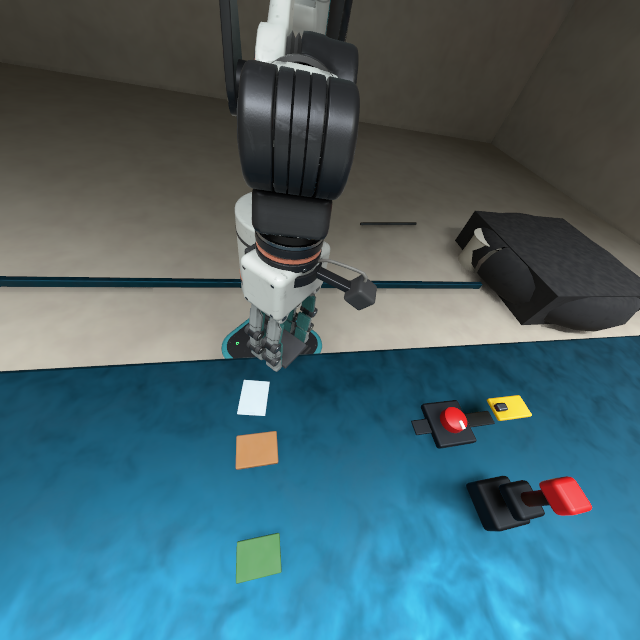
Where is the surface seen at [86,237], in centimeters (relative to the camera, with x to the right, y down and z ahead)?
(-178.8, -63.2, 197.1)

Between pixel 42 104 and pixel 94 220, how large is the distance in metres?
2.820

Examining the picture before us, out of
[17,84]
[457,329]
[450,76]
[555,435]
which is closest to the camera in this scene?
[555,435]

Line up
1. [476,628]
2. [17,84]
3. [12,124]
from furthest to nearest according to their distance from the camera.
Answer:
[17,84] > [12,124] > [476,628]

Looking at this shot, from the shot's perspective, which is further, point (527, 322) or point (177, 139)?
point (177, 139)

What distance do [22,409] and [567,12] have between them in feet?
27.753

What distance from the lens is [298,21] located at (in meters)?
0.429

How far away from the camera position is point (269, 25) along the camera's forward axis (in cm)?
19.9

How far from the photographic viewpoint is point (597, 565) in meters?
0.494

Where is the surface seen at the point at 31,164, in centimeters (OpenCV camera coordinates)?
(-273.0, -147.2, 243.6)

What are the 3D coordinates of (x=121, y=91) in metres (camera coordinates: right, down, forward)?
(-3.119, -3.590, 4.044)

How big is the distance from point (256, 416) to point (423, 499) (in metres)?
0.377

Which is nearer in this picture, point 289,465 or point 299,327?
point 299,327

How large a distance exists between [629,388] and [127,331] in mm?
2249

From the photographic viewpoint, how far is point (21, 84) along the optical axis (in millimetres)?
3554

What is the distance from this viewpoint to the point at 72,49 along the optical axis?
3.955 meters

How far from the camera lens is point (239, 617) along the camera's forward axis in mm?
378

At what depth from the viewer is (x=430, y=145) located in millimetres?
5104

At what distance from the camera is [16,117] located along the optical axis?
9.683ft

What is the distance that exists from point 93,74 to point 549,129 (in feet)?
26.447

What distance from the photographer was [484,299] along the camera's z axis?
91.86 inches

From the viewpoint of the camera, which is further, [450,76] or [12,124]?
[450,76]

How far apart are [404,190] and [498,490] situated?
12.400ft
